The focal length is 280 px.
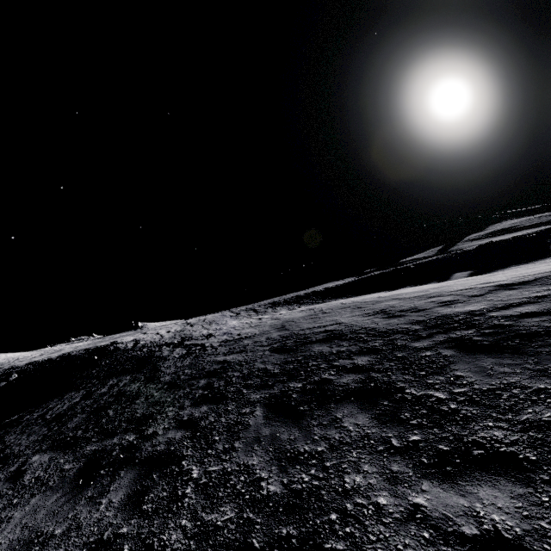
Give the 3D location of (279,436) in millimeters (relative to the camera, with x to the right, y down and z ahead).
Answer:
(66, 2750, 4719)

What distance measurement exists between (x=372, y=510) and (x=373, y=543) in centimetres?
34

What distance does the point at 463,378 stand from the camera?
184 inches

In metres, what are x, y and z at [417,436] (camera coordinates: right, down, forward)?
(1.90, 2.17, 3.70)

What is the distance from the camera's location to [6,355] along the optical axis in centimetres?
7488

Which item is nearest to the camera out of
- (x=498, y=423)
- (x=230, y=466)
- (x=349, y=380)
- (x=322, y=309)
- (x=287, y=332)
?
(x=498, y=423)

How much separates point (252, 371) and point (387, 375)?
13.8 ft

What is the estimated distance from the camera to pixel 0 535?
445cm

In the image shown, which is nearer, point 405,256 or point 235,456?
point 235,456

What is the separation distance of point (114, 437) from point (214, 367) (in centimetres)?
383

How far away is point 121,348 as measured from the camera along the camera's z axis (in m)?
20.5

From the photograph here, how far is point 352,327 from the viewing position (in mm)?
9797

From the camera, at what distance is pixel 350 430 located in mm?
4273

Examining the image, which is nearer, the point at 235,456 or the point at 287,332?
the point at 235,456

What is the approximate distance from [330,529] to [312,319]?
448 inches

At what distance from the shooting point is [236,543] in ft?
9.87

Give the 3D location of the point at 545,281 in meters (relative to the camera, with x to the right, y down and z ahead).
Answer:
(8.53, 0.18, 8.70)

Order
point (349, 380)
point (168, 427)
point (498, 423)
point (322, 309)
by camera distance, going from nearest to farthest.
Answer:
point (498, 423), point (349, 380), point (168, 427), point (322, 309)

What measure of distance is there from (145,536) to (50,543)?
66.3 inches

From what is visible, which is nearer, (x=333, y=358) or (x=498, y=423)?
(x=498, y=423)

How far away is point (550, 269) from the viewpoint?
34.5 ft

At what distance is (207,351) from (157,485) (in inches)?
355

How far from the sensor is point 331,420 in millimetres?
4672
